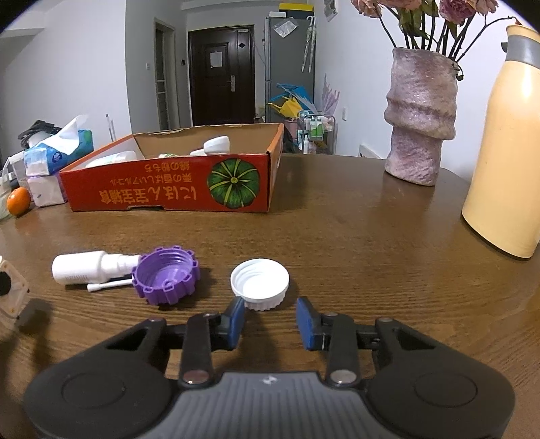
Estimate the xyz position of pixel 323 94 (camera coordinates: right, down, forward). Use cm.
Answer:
(49.0, -140.8, 203.0)

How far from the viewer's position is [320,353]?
0.473 feet

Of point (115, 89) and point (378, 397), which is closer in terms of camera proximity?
point (378, 397)

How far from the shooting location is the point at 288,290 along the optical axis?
0.188 metres

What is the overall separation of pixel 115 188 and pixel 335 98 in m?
1.907

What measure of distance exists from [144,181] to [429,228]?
352mm

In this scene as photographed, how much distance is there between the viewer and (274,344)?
15.0 cm

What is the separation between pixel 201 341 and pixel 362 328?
0.061 meters

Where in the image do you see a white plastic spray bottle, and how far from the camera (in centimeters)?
(80, 268), 17.1 centimeters

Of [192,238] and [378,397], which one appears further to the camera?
[192,238]

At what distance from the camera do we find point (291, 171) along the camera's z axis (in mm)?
406

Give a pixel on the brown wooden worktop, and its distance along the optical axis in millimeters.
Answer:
[354,253], 226 millimeters

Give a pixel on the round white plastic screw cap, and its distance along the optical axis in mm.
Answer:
(259,282), 164 mm

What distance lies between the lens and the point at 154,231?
0.258 meters

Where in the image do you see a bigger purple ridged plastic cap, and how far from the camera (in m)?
(165, 275), 0.194 m

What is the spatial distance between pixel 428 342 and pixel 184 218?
268 mm

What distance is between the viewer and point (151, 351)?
0.221 ft

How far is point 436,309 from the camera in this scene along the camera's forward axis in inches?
6.52

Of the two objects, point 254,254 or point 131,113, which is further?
point 131,113

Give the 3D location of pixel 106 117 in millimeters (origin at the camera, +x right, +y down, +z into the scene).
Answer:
(-1787, -1363, 2028)

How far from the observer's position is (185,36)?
308.6cm
